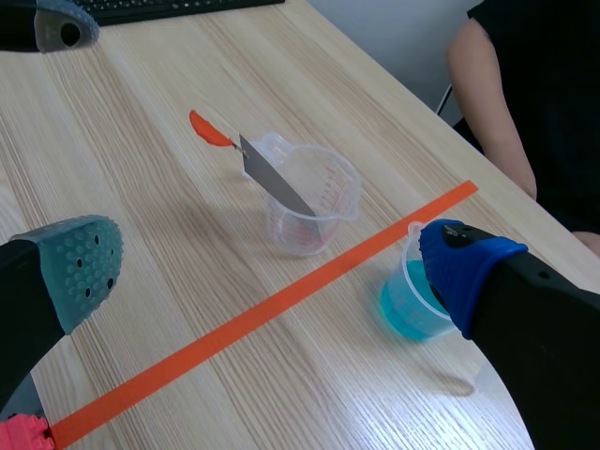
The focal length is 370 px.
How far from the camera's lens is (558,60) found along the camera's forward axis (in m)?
0.609

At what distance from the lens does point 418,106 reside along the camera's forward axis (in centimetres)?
59.2

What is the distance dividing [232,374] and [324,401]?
84 millimetres

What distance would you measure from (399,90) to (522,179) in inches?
10.91

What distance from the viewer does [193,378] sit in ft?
1.026

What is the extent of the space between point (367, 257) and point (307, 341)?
120mm

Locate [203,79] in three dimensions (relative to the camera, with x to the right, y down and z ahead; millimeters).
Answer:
(-148, -208, 528)

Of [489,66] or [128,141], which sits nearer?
[128,141]

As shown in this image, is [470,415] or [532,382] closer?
[532,382]

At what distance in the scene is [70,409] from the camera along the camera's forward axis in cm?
28.4

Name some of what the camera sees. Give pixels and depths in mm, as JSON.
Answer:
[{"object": "metal strip", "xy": [277, 183], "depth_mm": 347}]

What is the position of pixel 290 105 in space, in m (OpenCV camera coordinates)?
(-0.023, -0.171, 0.533)

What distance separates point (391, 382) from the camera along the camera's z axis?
0.343 metres

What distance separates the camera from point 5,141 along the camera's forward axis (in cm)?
40.7

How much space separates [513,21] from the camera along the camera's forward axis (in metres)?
0.632

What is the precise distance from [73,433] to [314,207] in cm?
30.2

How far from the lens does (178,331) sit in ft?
1.088

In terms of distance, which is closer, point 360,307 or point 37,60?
point 360,307
